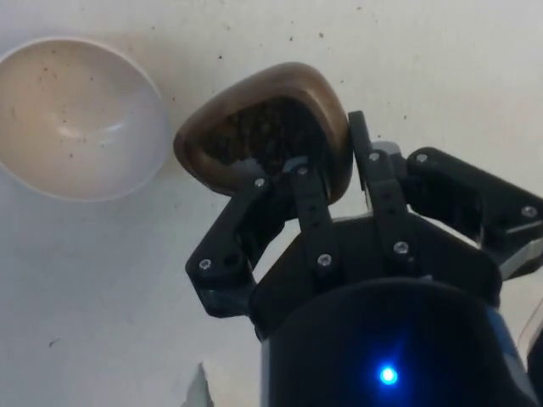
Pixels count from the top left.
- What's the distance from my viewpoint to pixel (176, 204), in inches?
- The depth is 18.2 inches.
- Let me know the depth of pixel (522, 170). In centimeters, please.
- It's about 50.0 centimeters away.
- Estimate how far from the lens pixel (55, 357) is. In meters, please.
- 0.546 meters from the camera.
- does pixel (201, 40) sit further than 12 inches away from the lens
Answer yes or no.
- Yes
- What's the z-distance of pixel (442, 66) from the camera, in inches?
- That's 16.7 inches.
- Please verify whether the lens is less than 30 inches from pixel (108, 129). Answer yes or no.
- Yes
